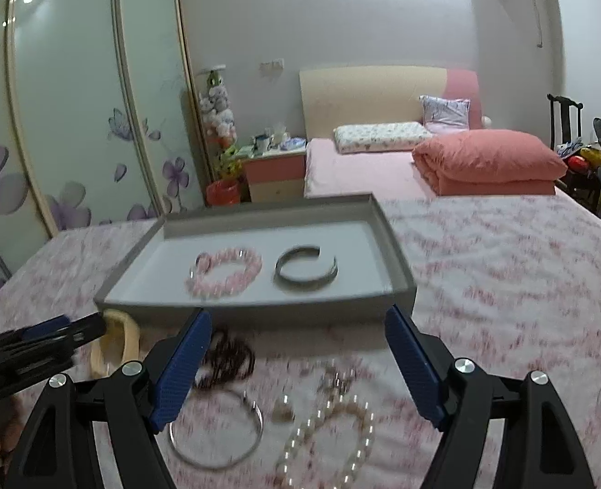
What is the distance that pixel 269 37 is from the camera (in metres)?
1.76

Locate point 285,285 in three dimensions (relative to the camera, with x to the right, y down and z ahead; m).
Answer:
(-0.016, 0.042, 0.293)

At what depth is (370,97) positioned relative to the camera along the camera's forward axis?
189.7cm

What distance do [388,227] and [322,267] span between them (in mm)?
87

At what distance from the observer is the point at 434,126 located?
1.79 m

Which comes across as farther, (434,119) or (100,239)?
(434,119)

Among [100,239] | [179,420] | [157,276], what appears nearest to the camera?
[179,420]

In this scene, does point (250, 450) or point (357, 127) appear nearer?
point (250, 450)

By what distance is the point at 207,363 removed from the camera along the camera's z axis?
216 mm

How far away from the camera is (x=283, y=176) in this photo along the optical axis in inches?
78.50

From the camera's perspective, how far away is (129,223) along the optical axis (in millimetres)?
503

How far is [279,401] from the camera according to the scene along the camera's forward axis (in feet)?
0.60

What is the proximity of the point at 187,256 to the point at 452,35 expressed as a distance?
2.52 metres

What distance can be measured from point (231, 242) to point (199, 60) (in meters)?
2.22

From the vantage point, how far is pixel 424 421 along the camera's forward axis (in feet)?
0.49

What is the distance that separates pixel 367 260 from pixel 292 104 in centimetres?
205.5

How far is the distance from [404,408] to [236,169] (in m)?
2.12

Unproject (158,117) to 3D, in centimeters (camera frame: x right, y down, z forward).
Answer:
(-92.4, -81.6, 154.9)

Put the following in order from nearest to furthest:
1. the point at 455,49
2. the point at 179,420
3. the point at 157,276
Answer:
the point at 179,420, the point at 157,276, the point at 455,49

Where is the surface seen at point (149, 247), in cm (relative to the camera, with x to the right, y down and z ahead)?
(-22.0, 0.5, 37.4)

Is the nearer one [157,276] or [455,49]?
[157,276]

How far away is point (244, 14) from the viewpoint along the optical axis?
5.416 ft

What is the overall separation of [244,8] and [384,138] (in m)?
1.52
